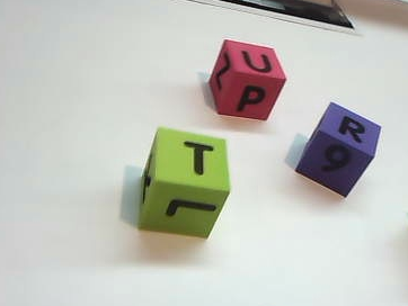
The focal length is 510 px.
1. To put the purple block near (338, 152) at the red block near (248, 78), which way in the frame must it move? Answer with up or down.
up
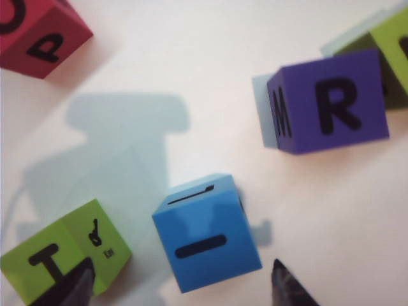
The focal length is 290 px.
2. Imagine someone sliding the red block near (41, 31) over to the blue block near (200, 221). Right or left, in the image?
right
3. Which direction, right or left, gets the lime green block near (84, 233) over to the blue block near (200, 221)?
right
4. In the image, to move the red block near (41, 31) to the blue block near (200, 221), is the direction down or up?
down
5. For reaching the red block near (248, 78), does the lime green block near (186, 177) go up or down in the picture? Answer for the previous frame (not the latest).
up
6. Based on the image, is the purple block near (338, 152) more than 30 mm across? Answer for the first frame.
Yes.
